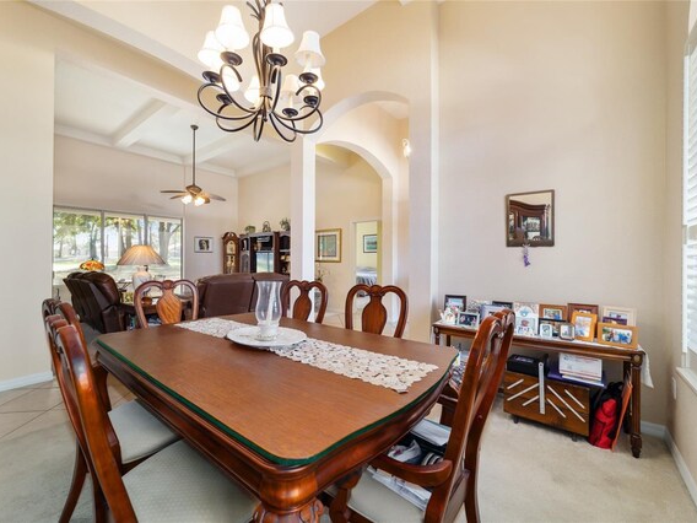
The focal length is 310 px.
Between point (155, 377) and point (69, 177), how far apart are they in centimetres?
652

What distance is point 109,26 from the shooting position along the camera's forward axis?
2.35m

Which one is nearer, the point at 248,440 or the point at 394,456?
the point at 248,440

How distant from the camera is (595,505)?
156cm

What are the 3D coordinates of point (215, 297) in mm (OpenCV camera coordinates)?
(-1458, 396, 3436)

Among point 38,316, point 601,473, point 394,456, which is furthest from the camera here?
point 38,316

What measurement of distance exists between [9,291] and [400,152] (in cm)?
539

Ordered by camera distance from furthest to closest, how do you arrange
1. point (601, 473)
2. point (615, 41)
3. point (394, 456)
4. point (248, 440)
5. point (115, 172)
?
point (115, 172), point (615, 41), point (601, 473), point (394, 456), point (248, 440)

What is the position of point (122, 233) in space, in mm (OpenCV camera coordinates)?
(-4566, -558, 6319)

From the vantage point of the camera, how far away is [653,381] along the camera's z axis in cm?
219

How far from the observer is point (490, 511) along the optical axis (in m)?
1.52

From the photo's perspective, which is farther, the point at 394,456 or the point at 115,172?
the point at 115,172

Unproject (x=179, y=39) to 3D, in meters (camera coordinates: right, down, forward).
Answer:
(-1.42, -1.87, 2.65)

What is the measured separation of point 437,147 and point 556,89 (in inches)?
38.7

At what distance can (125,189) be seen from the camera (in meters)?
6.35

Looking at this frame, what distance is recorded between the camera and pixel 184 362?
128cm

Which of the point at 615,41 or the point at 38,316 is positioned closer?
the point at 615,41

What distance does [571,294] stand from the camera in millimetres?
2425

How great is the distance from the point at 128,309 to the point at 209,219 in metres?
4.44

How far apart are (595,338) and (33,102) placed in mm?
5230

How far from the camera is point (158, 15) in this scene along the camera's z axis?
2521 mm

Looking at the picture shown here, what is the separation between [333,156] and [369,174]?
815mm

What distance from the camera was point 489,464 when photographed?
1867 millimetres
